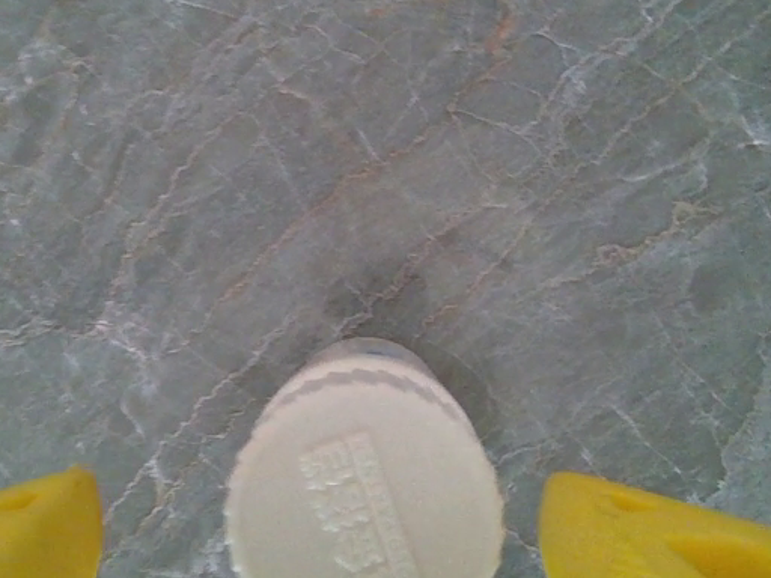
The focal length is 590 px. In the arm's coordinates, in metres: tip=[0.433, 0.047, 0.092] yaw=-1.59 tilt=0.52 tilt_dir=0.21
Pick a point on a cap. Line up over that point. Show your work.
Cap: pixel (365, 530)
Spot straight below the gripper: (321, 502)
Error right in the image ~ 0.007 m
Error up in the image ~ -0.002 m
Image right, in the arm's axes = (cos(yaw), sin(yaw)) = (cos(-1.59), sin(-1.59)) = (-0.019, -1.000)
Image up, in the arm's axes = (-sin(yaw), cos(yaw)) = (1.000, -0.019)
Move = error right * image right + error up * image up = 0.007 * (-0.019, -1.000) + (-0.002) * (1.000, -0.019) = (-0.002, -0.007) m
Goal = tip + move = (0.433, 0.047) + (-0.002, -0.007) = (0.431, 0.040) m
Length of the move = sqrt((-0.002)**2 + (-0.007)**2) = 0.007 m
Lined up to begin with (within 0.02 m)? 0.007 < 0.02, so yes
